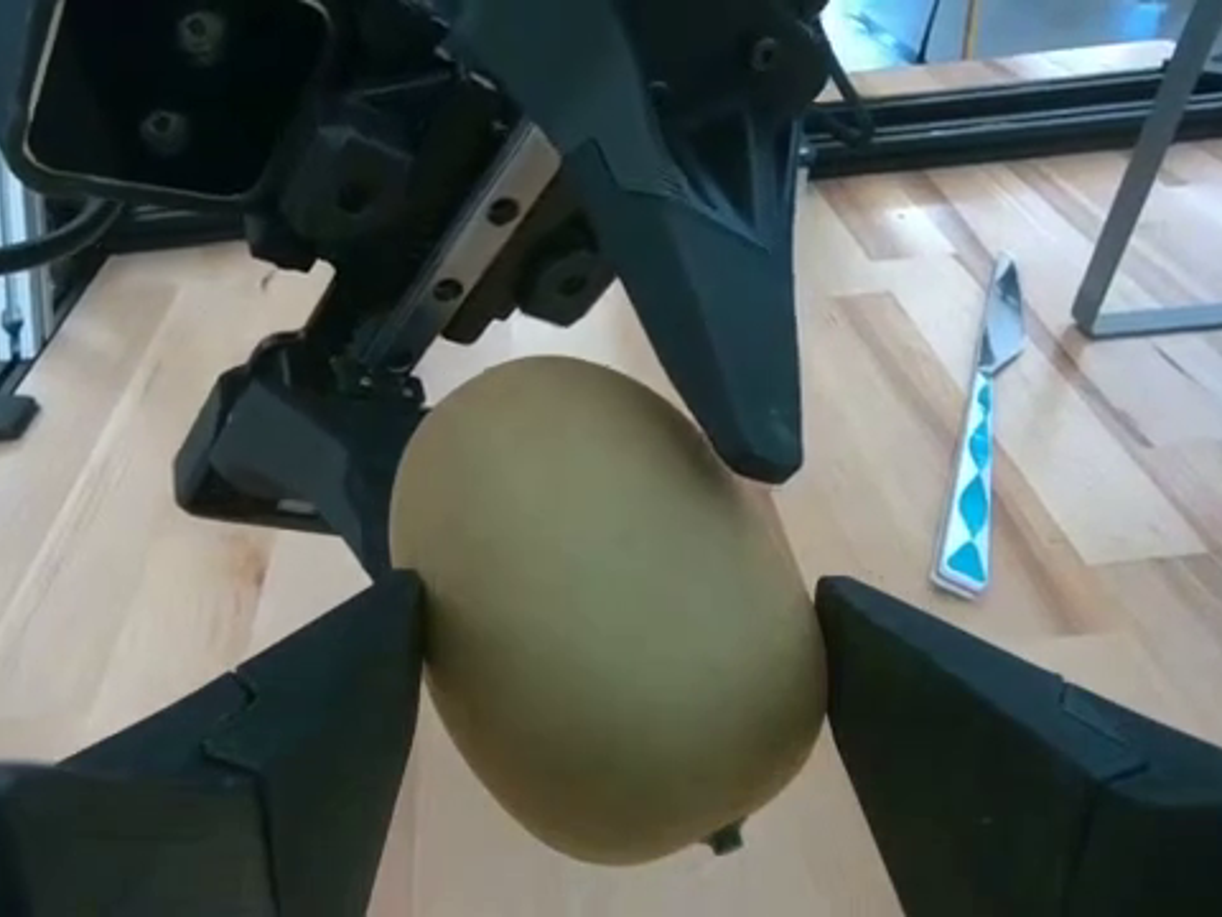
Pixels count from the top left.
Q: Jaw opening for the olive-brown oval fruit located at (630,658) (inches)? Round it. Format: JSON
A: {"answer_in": 2}
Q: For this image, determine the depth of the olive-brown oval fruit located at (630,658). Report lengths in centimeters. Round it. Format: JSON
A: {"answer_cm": 9}
